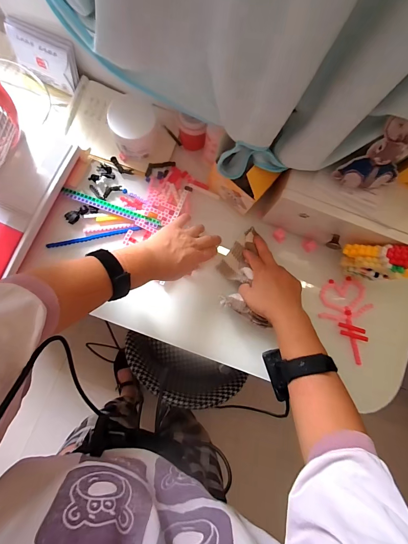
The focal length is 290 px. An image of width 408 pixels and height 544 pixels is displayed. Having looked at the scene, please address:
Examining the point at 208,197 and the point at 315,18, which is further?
the point at 208,197

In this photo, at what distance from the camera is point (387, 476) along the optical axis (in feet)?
0.908

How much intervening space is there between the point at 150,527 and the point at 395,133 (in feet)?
1.489

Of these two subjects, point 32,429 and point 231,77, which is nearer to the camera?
point 231,77

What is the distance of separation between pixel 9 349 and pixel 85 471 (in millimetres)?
126

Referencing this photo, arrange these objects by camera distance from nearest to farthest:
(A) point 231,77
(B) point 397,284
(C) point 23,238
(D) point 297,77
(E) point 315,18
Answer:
(E) point 315,18 < (D) point 297,77 < (A) point 231,77 < (C) point 23,238 < (B) point 397,284

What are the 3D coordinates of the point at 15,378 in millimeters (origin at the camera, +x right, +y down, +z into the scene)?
(-160, 91, 245)

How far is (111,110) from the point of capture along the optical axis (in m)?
0.459

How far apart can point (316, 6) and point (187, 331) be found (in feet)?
1.451

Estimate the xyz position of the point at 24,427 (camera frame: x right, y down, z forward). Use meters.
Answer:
(-0.658, 0.570, 1.057)

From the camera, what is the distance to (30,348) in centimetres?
25.7

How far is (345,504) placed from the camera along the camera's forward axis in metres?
0.269

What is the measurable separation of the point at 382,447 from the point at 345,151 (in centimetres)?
178.3

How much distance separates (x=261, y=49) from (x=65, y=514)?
17.37 inches

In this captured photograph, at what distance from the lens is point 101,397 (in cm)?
112.6

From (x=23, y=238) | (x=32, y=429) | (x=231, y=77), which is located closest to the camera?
(x=231, y=77)

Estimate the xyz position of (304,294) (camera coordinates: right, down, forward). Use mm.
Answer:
(182, 41, 523)

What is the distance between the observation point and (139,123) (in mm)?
475

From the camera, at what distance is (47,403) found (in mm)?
1129

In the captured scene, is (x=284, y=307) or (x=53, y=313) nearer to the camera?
(x=53, y=313)

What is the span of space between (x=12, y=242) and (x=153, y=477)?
38.9 cm

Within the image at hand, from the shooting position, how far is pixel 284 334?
1.316 ft

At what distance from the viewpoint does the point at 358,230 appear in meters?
0.473
